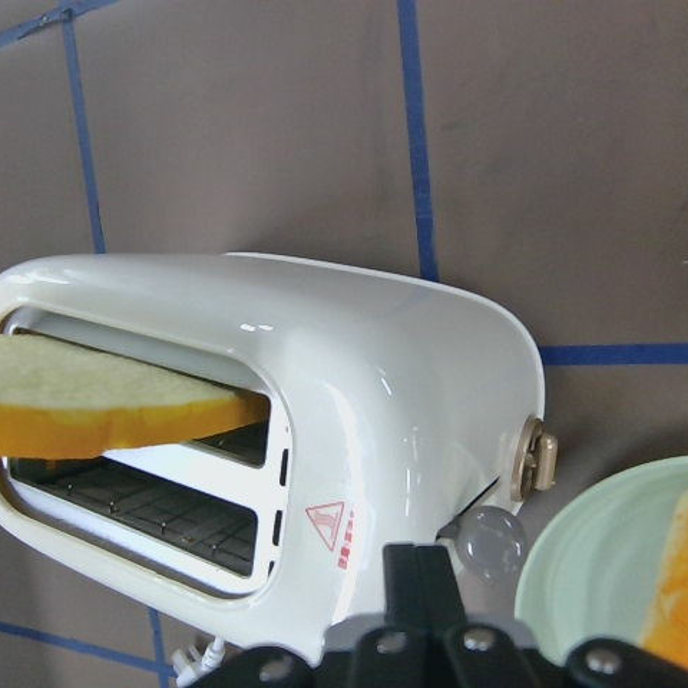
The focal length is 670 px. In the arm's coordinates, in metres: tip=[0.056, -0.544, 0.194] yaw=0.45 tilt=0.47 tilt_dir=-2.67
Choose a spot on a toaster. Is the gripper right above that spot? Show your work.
Toaster: pixel (402, 383)
Where the gripper would land: (490, 499)
Gap right in the image ≈ -0.025 m
Gap up in the image ≈ 0.039 m
Image right, in the arm's axes = (cos(yaw), sin(yaw)) = (cos(0.45), sin(0.45)) = (0.900, 0.435)
Image up, in the arm's axes = (-sin(yaw), cos(yaw)) = (-0.435, 0.900)
Move = gap right × image right + gap up × image up = -0.025 × (0.900, 0.435) + 0.039 × (-0.435, 0.900) = (-0.039, 0.024) m
Target = tip + move = (0.056, -0.544) + (-0.039, 0.024) = (0.017, -0.520) m
Distance to move = √((-0.039)² + 0.024²) = 0.046 m
Lined up (within 0.02 m)? 0.046 ≥ 0.02, so no
